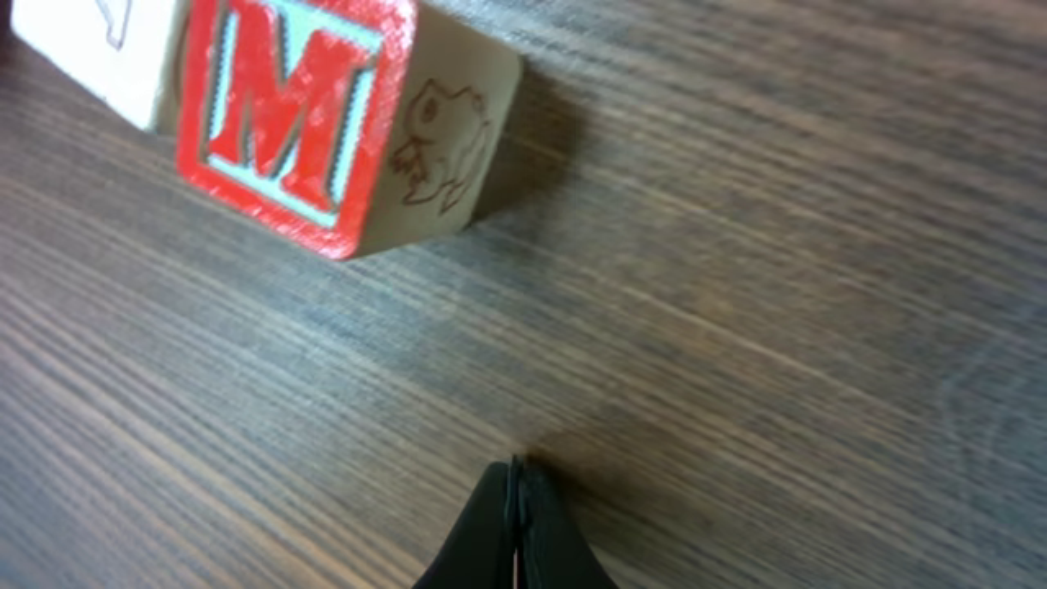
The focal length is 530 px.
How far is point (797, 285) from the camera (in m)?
0.073
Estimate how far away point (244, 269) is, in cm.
11.0
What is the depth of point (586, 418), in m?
0.090
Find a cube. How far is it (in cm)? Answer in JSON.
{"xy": [347, 97], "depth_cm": 5.6}
